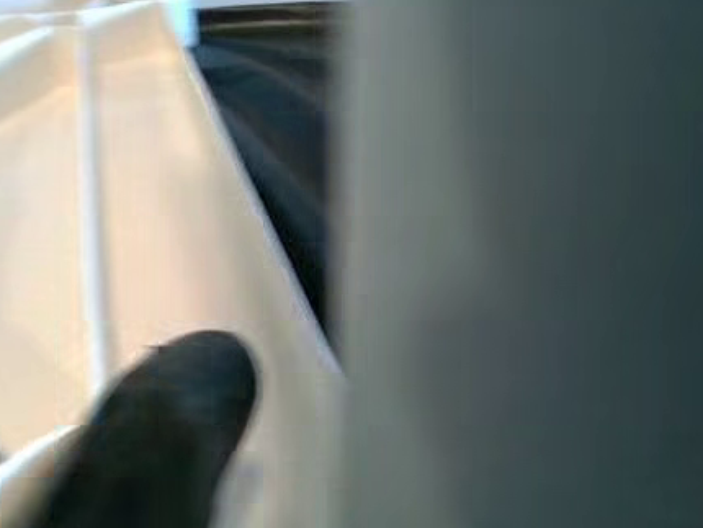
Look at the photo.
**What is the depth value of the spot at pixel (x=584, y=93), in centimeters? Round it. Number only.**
7

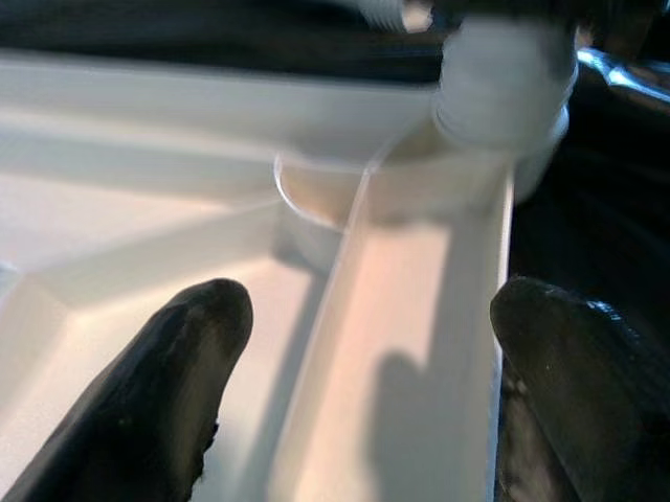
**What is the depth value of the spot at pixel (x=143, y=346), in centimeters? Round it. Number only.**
7

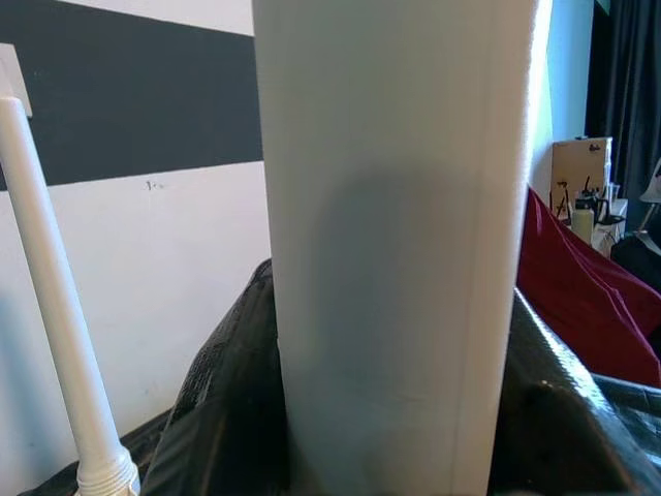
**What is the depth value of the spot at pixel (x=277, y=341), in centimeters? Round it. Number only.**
6

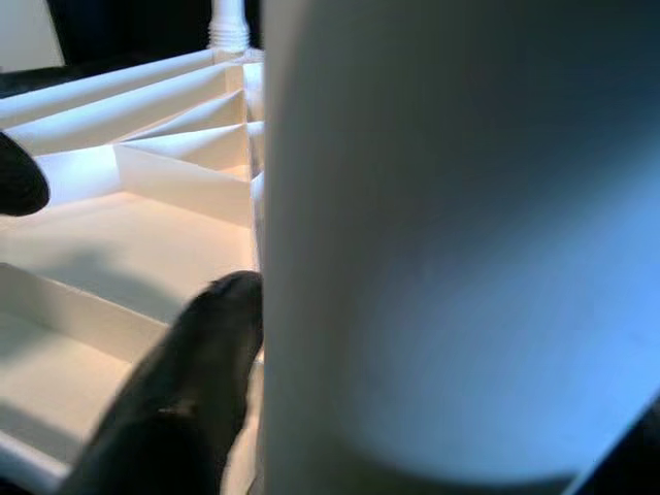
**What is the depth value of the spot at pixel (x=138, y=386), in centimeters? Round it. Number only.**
6

